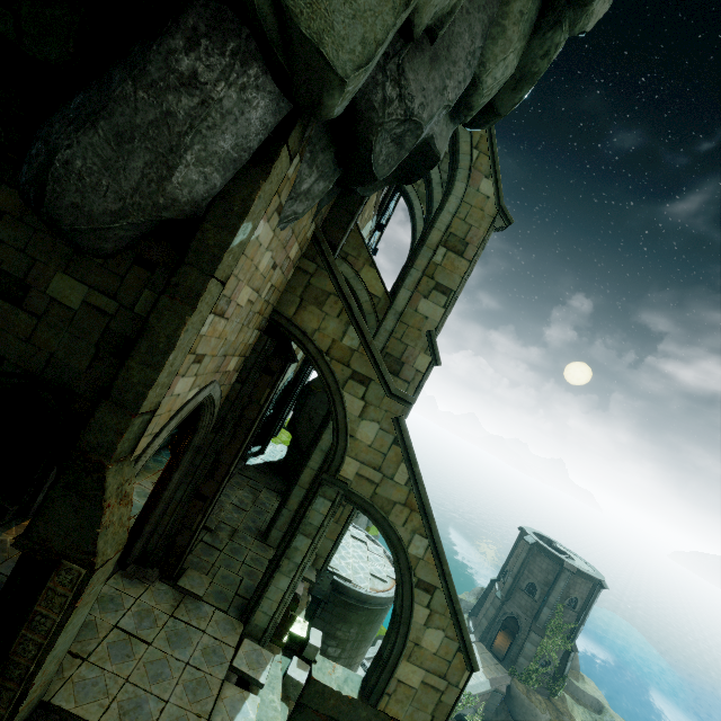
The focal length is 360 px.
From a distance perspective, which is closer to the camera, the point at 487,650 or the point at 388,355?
the point at 388,355

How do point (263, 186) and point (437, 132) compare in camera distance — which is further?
point (437, 132)

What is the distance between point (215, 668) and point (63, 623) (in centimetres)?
425

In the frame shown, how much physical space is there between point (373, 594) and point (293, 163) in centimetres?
1526

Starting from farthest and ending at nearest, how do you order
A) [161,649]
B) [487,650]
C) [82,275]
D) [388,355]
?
[487,650], [388,355], [161,649], [82,275]

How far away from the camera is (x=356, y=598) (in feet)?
46.1

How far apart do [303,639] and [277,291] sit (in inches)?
394

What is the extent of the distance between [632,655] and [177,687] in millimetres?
95264

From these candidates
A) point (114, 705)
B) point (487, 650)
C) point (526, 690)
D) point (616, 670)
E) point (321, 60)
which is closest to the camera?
point (321, 60)

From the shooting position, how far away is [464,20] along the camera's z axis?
6.64m

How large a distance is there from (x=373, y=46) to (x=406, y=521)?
9.99 meters

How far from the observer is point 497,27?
7152 millimetres

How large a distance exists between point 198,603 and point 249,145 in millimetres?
10849

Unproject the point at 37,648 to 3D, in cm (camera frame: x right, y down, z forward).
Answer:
(-483, 430, 539)

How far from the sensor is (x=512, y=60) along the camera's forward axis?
7.56 m

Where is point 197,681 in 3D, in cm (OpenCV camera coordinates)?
(-349, 687, 773)

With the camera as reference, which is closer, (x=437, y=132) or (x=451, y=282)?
(x=437, y=132)

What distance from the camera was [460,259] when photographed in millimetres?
14180

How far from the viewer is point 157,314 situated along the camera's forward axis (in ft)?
18.4

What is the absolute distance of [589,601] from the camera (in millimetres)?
29156

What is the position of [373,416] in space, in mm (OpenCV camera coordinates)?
(352, 1515, 9797)

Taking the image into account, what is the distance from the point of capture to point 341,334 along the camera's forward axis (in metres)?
9.77

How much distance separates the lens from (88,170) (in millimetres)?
4809
